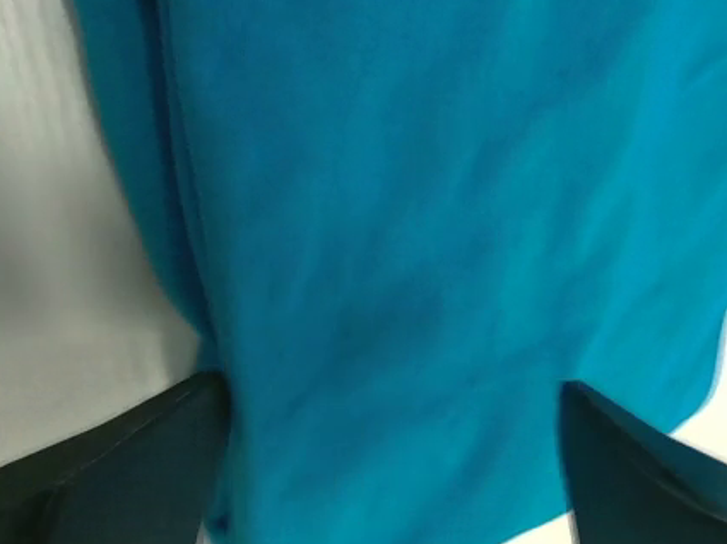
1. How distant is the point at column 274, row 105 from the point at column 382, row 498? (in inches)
4.8 in.
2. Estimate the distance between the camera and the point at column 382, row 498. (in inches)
8.0 in.
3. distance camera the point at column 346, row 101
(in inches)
6.0 in.
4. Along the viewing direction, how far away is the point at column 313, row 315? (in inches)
6.6 in.
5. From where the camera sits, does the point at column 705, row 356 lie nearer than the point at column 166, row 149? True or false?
False.
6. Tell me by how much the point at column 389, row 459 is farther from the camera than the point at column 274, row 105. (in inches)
2.2 in.
